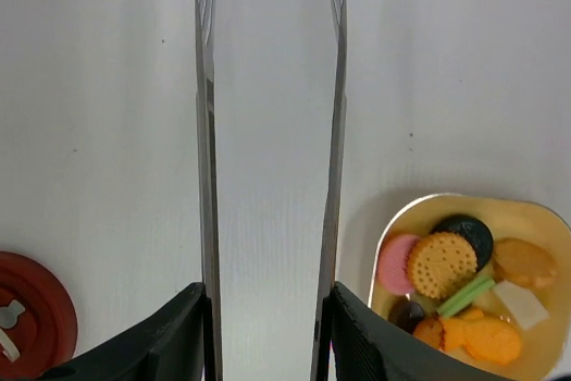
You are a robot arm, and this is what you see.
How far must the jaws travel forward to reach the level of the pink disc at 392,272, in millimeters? ~94 millimeters
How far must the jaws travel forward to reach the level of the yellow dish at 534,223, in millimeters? ~121 millimeters
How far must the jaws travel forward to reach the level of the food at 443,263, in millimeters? ~96 millimeters
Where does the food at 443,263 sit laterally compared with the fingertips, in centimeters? 12.3 centimeters right
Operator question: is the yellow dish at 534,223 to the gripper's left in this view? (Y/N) N
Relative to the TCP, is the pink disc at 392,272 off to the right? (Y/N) Y
